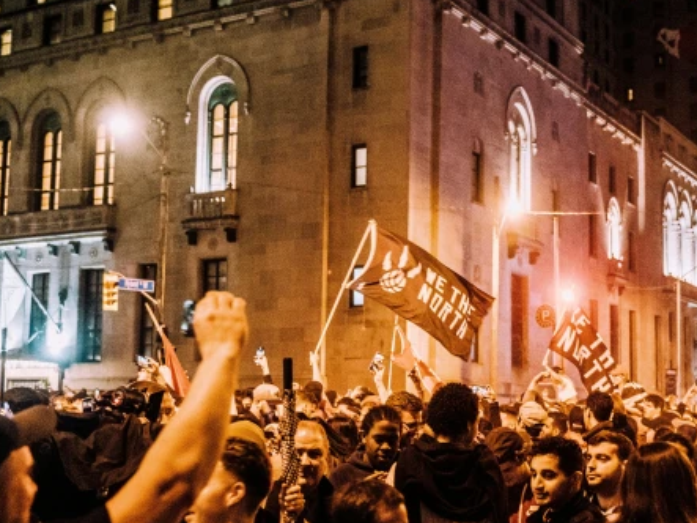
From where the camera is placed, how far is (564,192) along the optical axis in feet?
152

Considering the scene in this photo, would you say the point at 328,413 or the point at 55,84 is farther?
the point at 55,84

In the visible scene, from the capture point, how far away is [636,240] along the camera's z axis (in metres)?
56.0

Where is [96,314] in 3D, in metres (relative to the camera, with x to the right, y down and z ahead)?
(-10.53, 2.23, 42.51)

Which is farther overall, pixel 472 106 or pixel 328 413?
pixel 472 106

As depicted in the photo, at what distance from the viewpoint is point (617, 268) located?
52.4 m

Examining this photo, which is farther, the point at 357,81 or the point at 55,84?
the point at 55,84

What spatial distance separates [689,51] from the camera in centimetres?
5094

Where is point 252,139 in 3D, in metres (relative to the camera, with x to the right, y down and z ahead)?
(-3.65, -4.67, 38.45)

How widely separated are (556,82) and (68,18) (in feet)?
72.7

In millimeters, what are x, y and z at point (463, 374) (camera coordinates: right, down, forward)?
(4140, 4052, 35335)

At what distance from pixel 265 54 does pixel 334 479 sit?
3336 centimetres

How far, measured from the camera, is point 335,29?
37.4 meters

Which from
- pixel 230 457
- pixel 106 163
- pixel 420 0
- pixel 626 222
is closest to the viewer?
pixel 230 457

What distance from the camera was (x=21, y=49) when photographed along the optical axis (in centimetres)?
4638

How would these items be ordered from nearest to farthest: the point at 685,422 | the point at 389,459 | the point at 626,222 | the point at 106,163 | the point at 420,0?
the point at 389,459 < the point at 685,422 < the point at 420,0 < the point at 106,163 < the point at 626,222

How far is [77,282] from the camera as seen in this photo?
43085 mm

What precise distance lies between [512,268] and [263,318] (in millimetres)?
11147

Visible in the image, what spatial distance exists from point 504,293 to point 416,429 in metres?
31.3

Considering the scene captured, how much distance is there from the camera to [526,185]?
4274 cm

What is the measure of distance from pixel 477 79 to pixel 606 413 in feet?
104

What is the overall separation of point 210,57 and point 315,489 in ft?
116

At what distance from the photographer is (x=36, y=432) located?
351 centimetres
